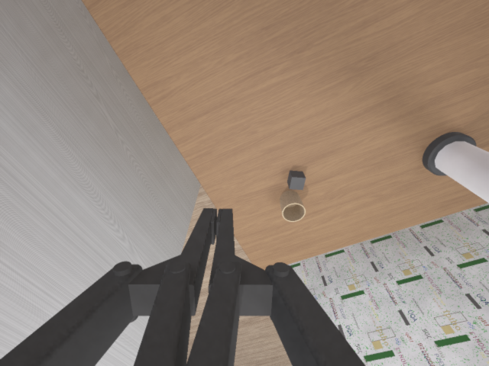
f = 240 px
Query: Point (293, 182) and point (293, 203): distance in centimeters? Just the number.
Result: 4.4
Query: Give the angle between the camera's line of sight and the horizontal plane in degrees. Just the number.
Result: 59
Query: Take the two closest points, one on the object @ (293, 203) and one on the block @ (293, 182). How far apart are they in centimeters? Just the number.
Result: 1.9
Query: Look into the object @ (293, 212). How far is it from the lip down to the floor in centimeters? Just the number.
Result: 4.7
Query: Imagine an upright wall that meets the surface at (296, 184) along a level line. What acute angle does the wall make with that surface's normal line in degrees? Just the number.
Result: 0
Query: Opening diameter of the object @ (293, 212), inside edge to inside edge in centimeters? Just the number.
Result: 4.5
